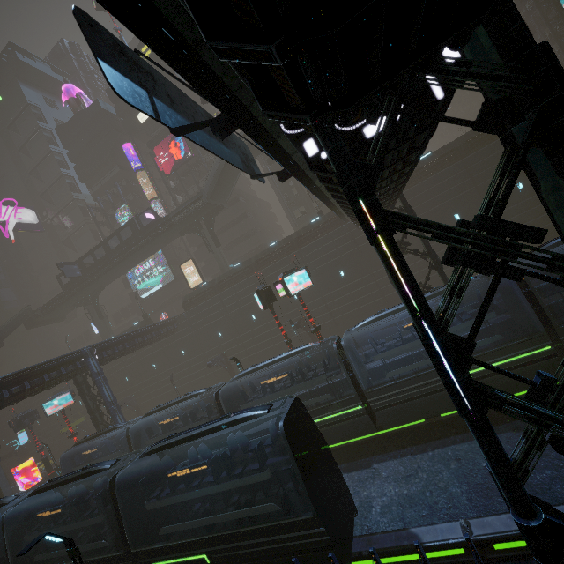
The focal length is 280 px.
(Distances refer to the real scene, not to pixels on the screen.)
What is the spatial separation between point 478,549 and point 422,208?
26.3 metres

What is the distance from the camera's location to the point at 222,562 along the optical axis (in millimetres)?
9461

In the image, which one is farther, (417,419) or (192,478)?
(417,419)

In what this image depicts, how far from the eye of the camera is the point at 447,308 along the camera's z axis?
520cm

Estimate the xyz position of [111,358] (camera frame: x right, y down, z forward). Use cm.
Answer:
(-1755, 785, 2903)

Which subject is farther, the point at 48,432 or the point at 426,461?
the point at 48,432

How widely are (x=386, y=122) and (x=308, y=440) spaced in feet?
31.2

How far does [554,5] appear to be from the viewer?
40.6 metres

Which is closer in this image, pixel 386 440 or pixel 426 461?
pixel 426 461

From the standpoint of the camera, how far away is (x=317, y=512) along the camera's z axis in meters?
8.20

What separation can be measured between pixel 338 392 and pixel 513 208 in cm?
2462

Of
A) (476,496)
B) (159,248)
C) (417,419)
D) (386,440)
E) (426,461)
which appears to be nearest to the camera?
(476,496)

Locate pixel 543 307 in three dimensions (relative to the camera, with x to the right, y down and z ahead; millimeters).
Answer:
(10692, 1028, 11539)

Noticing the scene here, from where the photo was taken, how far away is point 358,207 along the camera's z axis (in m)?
4.37

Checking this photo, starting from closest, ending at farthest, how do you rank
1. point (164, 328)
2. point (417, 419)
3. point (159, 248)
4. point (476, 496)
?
point (476, 496), point (417, 419), point (164, 328), point (159, 248)

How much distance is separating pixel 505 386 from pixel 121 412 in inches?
1186

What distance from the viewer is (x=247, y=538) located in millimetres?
9047

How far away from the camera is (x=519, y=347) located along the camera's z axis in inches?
468

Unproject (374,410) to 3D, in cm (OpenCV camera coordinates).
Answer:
(459, 640, 1407)

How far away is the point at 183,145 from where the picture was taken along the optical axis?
45344mm

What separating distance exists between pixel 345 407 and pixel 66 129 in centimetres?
6994

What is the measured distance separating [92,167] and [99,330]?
30816 millimetres

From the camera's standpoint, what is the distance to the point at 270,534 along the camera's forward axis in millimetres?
8750
